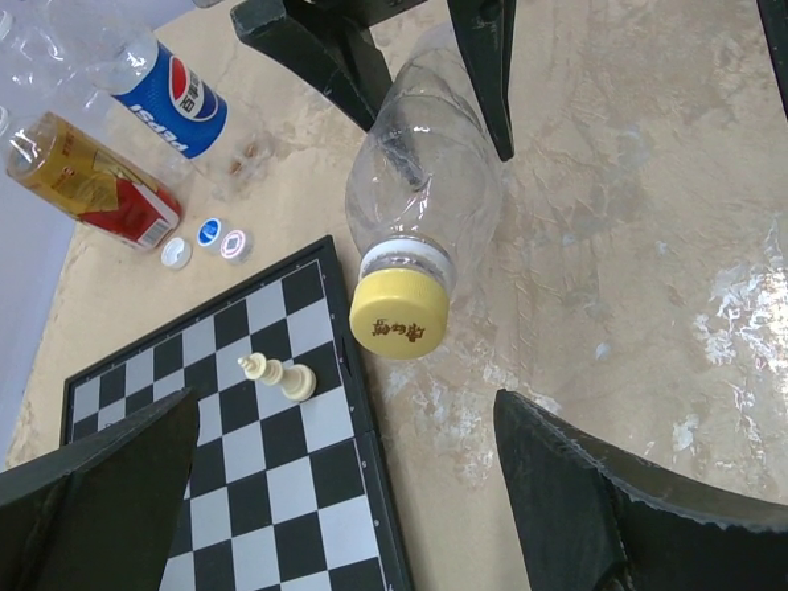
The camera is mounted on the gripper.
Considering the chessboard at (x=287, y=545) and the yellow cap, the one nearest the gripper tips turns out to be the yellow cap.
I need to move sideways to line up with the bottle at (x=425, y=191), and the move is 2.6 cm right.
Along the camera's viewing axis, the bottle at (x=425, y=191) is 16.9 cm out.
